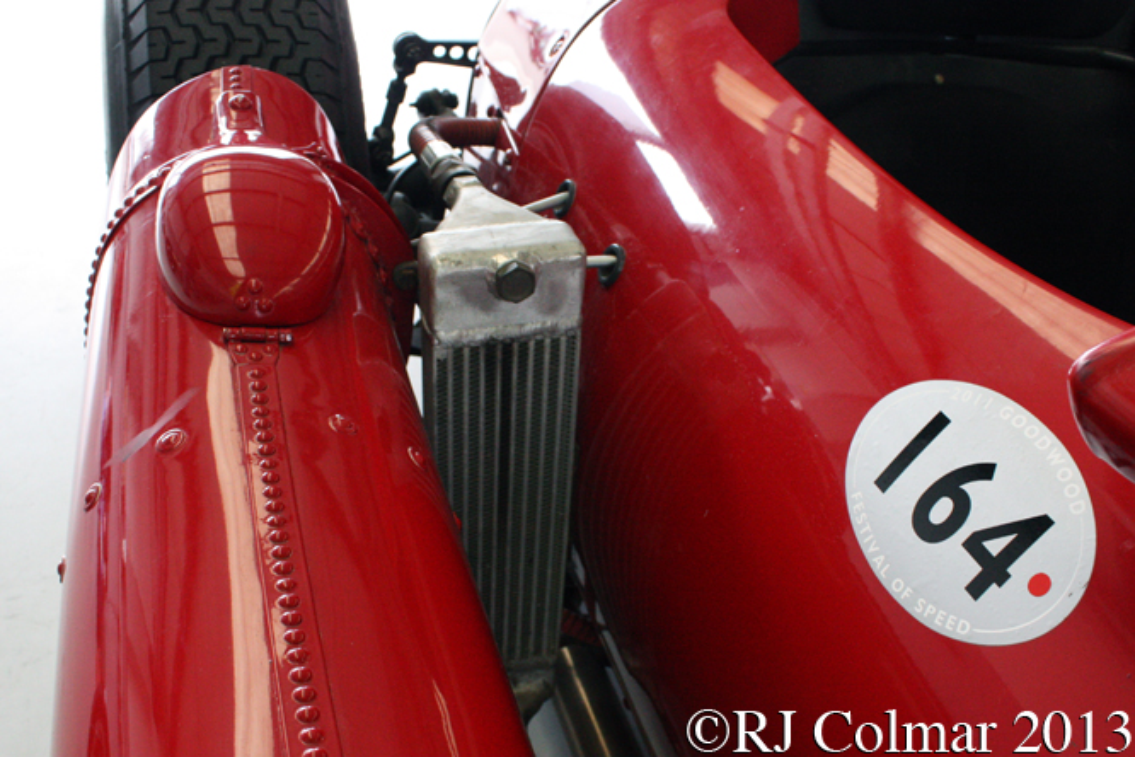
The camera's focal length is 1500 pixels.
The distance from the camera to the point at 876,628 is four feet.
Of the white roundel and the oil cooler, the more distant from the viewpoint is the oil cooler.
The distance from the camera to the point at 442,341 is four feet.
